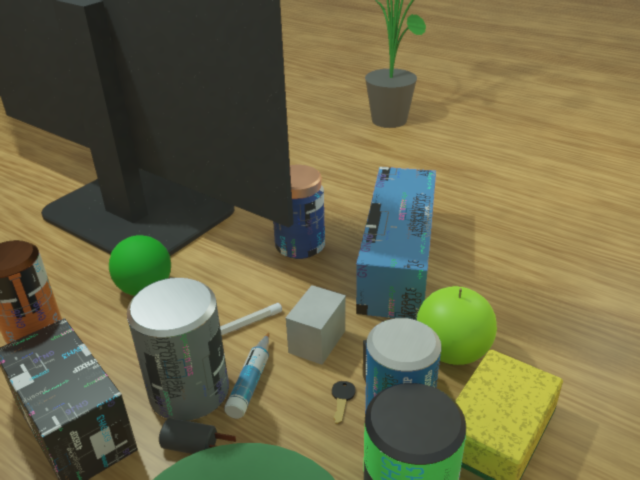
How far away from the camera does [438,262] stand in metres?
0.756

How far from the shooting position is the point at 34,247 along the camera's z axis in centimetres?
57.1

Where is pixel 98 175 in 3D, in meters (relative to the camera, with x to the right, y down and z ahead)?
(-0.281, -0.082, 0.818)

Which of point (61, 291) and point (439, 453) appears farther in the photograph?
point (61, 291)

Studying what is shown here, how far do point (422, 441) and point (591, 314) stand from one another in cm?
35.3

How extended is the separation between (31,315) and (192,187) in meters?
0.247

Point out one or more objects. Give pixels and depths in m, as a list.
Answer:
- key [342,397]: 0.589 m
- marker [248,379]: 0.590 m

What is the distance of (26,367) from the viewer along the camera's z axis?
536 mm

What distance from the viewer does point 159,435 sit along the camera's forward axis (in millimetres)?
540

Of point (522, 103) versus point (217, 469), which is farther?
point (522, 103)

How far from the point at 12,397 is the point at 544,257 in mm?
587

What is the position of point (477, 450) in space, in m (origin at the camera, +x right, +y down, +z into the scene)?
(0.123, 0.165, 0.505)

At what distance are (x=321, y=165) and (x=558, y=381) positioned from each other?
1.675 feet

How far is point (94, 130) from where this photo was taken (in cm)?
77.2

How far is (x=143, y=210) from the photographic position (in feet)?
2.725

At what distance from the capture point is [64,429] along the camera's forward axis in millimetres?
488

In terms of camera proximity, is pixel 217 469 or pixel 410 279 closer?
pixel 217 469

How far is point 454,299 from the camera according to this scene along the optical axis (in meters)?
0.595
